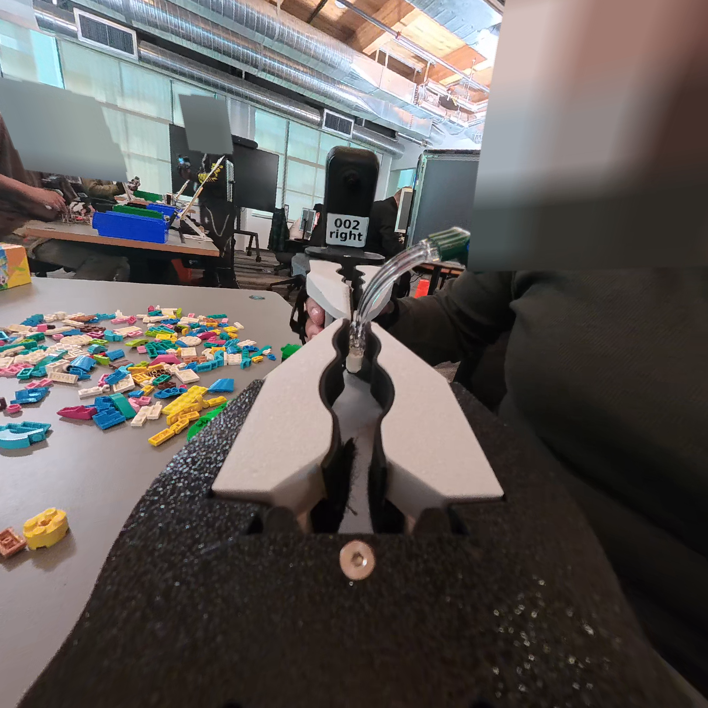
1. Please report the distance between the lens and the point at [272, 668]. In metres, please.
The camera is 0.039m from the point at [272, 668].
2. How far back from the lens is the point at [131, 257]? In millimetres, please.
It's roughly 1505mm from the lens.
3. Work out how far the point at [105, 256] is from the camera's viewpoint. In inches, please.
Maybe 58.5in.
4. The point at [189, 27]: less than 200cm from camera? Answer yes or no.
No.
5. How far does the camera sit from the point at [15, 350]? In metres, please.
About 0.306m.
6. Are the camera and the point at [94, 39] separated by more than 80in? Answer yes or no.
Yes.
